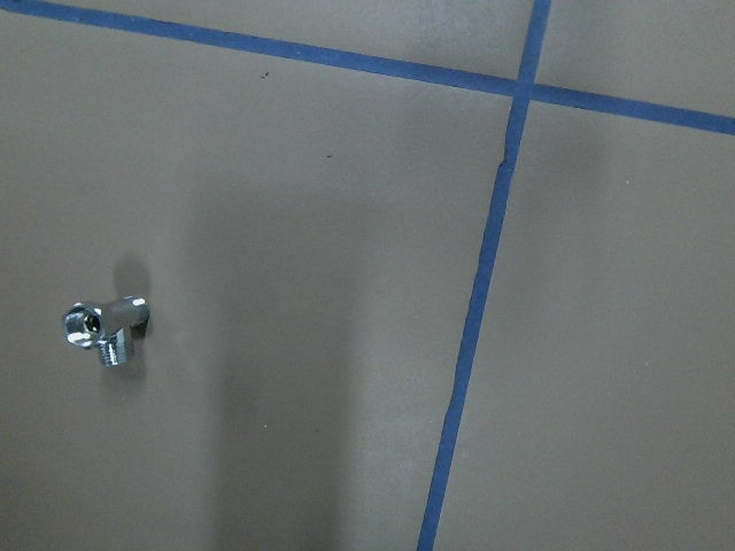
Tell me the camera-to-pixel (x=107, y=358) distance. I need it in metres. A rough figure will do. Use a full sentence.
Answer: Pixel (x=107, y=358) is at a depth of 0.32 meters.
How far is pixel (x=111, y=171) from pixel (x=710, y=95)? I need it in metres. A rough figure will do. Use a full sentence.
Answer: Pixel (x=710, y=95) lies at a distance from pixel (x=111, y=171) of about 0.38 meters.
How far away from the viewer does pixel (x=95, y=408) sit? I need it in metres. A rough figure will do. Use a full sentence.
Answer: Pixel (x=95, y=408) has a depth from the camera of 0.36 meters.
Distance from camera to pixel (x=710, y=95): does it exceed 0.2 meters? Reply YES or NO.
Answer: YES.
